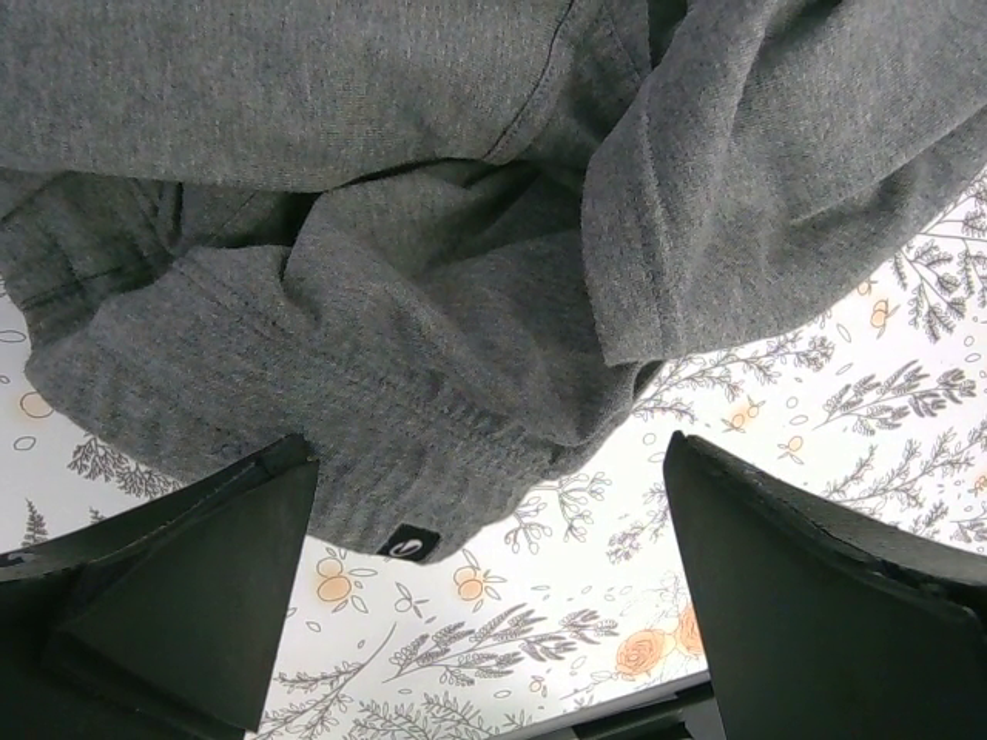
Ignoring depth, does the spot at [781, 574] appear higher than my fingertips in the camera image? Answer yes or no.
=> No.
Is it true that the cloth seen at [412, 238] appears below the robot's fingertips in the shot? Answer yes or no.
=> No.
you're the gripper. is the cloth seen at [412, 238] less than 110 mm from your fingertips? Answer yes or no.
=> Yes.
